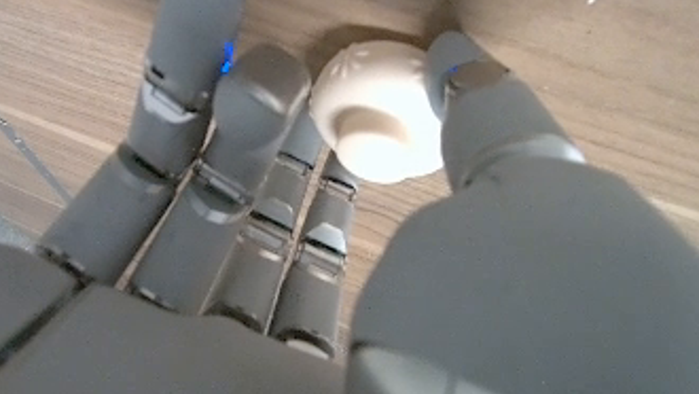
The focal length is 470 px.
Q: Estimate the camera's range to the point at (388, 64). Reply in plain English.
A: That's 13.3 cm.
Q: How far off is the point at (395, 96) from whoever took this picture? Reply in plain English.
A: Looks like 13.3 cm.
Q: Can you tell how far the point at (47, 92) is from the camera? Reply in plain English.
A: The depth is 24.7 cm.
